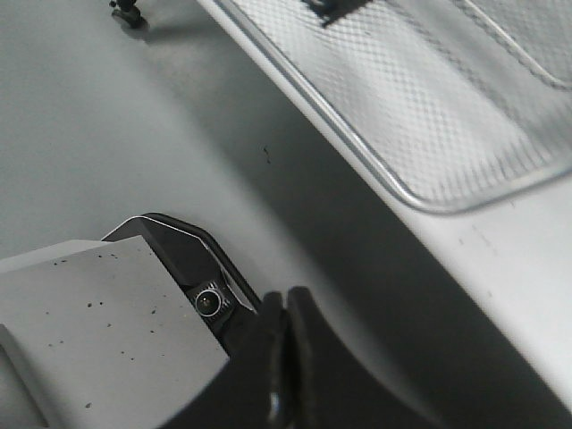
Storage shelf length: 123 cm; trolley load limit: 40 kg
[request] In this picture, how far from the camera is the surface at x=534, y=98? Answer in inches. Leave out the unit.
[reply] 10.8
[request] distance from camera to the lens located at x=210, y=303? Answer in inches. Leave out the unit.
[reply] 32.2
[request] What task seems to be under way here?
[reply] It isn't clear from this photo what task is being done.
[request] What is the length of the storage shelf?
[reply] The storage shelf is 123 cm long.
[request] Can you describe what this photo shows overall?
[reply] The photo looks at a plain grey surface from a tilted angle, with a pale mesh-like panel or tray with a rounded corner at the upper right. At the lower left is a light-coloured flat object with a black edge and a small round silver part. A blurry dark shape is close to the camera at the bottom.
